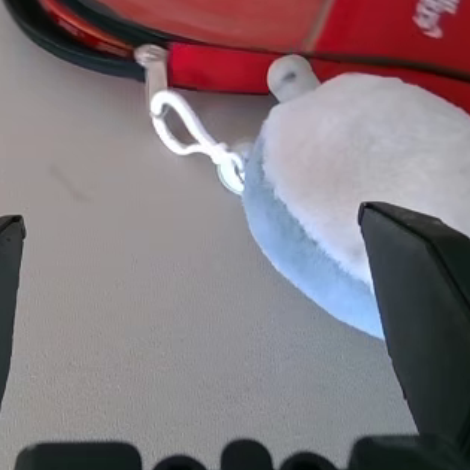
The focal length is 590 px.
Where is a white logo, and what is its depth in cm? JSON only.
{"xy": [439, 0], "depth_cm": 26.8}
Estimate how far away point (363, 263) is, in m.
0.159
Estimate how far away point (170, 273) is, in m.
0.215
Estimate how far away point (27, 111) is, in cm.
25.9
